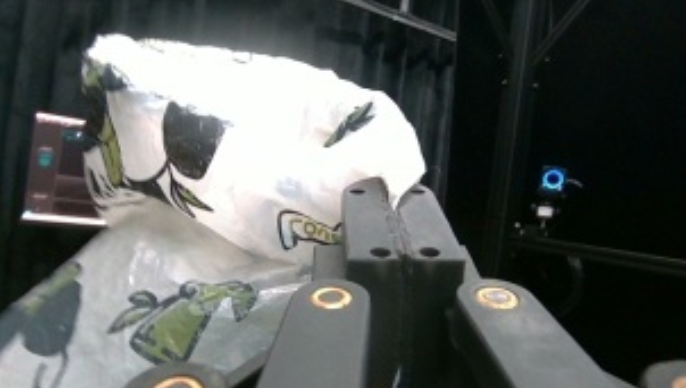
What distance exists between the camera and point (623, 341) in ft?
4.194

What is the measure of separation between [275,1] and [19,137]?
1169 mm

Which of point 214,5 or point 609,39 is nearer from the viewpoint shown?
point 609,39

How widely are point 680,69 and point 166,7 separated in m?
1.767

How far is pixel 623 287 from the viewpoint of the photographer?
1.291 meters

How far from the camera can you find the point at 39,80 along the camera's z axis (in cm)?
175.0

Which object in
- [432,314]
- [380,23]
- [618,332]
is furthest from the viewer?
[380,23]

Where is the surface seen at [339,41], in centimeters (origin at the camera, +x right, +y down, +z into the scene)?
(-1.8, -72.6, 234.7)

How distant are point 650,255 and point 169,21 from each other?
1.845m

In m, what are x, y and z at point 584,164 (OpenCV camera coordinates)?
(0.701, -0.086, 1.436)

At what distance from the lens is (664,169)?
4.065ft

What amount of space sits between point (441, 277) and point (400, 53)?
8.323ft

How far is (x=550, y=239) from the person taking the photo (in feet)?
4.806

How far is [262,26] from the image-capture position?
2.156 metres

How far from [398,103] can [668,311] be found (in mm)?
1598

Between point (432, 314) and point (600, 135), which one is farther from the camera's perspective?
point (600, 135)

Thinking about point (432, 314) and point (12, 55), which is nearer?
point (432, 314)

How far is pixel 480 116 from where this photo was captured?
1619mm

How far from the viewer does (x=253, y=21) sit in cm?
213.5

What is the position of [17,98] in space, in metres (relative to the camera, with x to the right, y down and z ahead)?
(-1.159, -0.340, 1.720)

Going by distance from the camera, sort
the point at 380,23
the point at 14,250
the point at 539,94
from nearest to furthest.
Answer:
the point at 539,94 < the point at 14,250 < the point at 380,23

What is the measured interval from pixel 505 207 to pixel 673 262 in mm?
497

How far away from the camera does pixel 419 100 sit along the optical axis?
2.566 metres
